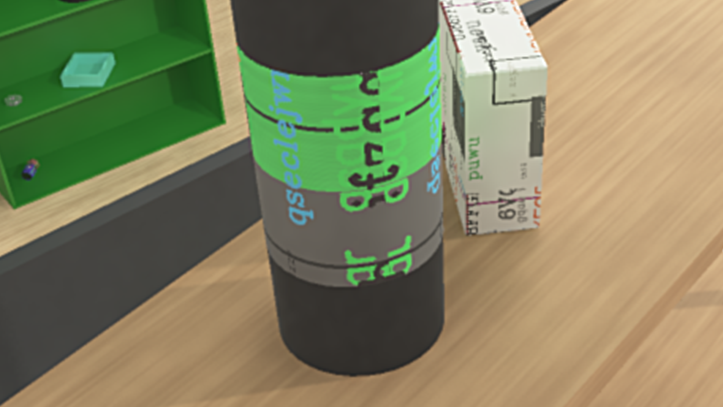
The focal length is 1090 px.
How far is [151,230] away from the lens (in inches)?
32.98

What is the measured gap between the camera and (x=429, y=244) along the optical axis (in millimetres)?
350

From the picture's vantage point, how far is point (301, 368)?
37.2 centimetres

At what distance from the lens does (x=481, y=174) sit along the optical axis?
40.9 centimetres

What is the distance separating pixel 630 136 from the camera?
47.5 centimetres

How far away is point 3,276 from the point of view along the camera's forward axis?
30.19 inches
